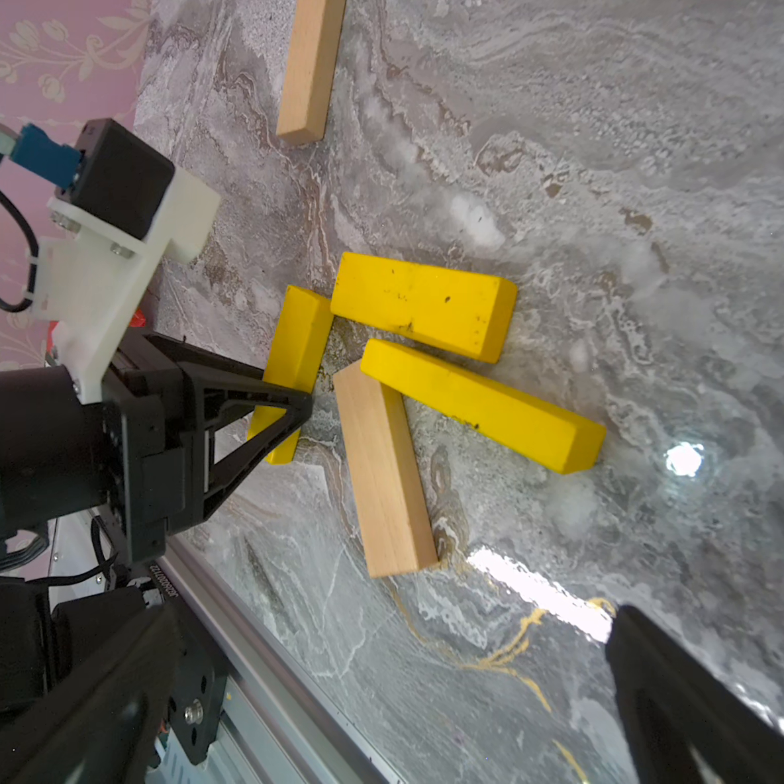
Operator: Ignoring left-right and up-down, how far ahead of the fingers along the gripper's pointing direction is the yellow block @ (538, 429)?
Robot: Around 52 millimeters
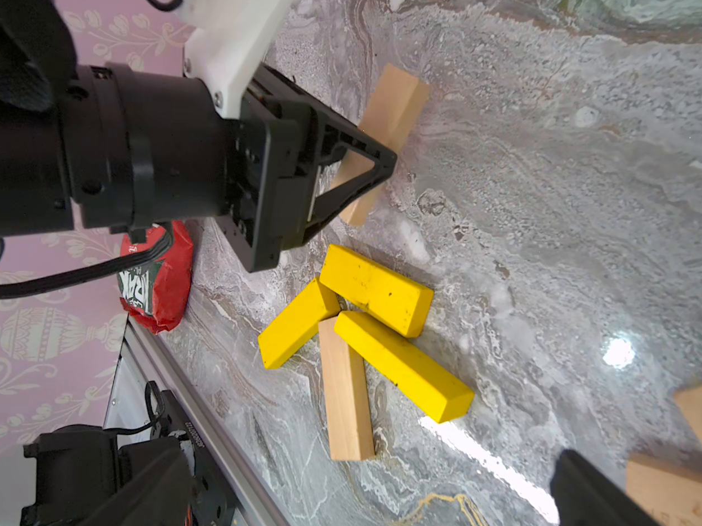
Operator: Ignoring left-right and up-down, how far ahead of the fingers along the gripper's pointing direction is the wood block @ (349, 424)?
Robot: Around 116 millimeters
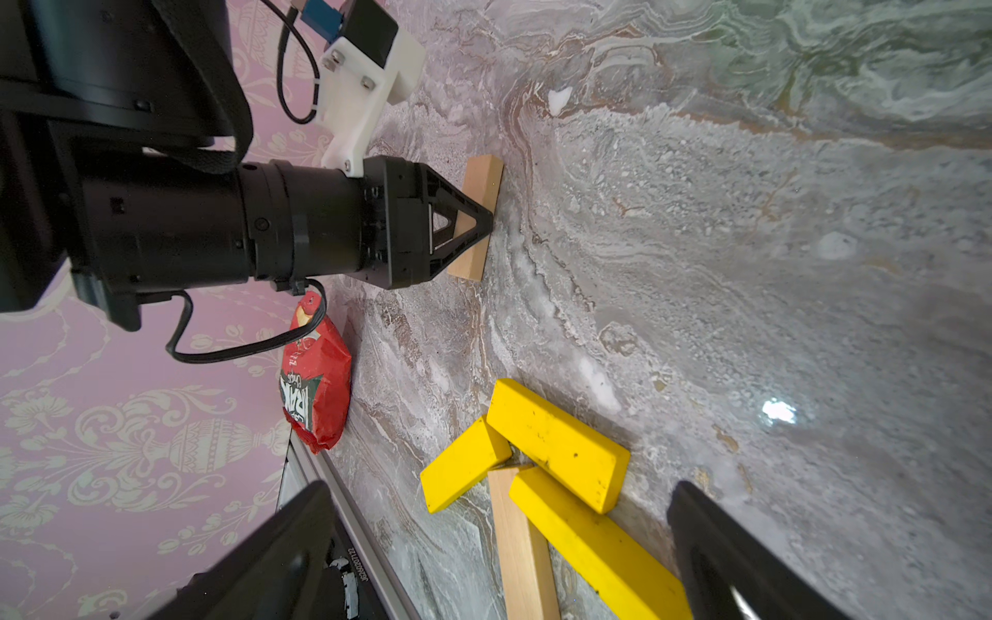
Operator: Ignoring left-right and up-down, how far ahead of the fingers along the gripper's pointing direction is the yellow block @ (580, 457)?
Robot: Around 67 millimeters
